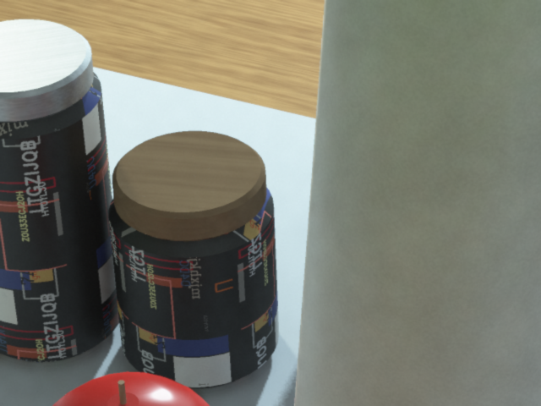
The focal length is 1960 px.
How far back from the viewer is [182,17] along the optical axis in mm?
2681

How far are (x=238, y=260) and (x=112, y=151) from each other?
0.218 m

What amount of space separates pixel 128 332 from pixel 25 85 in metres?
0.127

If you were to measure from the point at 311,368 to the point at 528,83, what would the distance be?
115mm

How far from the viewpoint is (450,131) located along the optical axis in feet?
1.504

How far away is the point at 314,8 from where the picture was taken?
105.89 inches

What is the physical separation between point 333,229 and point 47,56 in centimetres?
36.0

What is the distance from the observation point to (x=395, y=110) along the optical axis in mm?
461

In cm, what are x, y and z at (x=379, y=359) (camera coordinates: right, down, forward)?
(2.8, 4.0, 50.1)

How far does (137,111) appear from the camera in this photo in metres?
1.065

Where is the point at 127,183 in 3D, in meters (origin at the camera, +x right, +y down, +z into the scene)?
(-0.061, -0.008, 0.836)

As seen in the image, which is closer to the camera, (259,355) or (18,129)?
(18,129)

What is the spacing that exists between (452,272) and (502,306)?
0.018 meters

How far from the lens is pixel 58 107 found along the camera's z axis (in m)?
0.818

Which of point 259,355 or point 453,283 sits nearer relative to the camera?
point 453,283

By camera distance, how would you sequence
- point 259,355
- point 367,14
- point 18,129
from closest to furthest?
point 367,14, point 18,129, point 259,355

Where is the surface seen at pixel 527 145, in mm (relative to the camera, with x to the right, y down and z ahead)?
(61, -14, 461)

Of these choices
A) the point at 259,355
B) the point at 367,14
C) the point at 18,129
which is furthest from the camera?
the point at 259,355

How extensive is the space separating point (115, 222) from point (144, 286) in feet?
0.099

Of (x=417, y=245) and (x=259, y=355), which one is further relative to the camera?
(x=259, y=355)

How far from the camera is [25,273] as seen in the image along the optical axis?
0.856 meters

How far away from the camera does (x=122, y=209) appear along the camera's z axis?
83.3 cm

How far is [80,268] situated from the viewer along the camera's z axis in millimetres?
864
